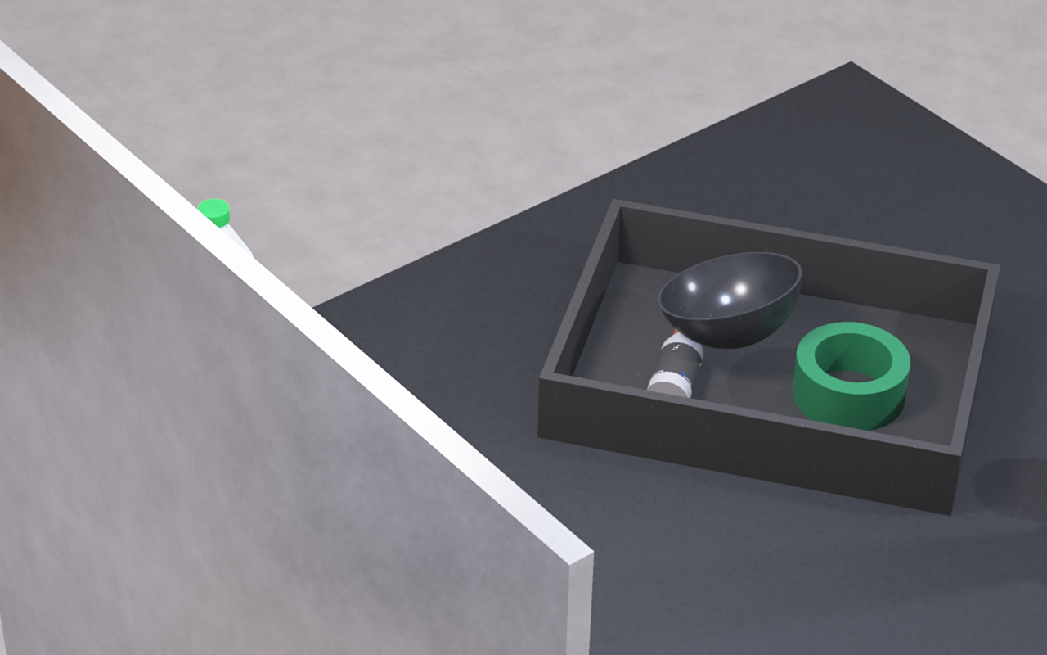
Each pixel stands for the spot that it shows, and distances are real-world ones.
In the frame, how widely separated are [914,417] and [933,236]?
306 mm

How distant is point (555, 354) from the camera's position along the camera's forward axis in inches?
99.35

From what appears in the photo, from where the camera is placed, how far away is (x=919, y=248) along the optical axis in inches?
109.86

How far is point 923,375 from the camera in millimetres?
2622

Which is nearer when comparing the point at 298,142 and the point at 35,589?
the point at 35,589

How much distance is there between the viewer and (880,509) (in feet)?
8.109

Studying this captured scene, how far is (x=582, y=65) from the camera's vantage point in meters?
4.648

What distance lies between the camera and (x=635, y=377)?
2.610 meters

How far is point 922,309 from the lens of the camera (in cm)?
269.2

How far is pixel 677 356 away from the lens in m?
2.571

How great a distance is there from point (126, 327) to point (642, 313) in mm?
737

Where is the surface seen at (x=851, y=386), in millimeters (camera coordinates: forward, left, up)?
(2532, -315, -56)

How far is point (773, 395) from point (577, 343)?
19.9 centimetres

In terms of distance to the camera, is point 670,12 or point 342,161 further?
point 670,12

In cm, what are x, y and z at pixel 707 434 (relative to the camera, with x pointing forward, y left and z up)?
(248.4, -17.3, -10.1)

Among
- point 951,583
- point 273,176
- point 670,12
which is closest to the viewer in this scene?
point 951,583

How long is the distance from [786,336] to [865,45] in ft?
7.023
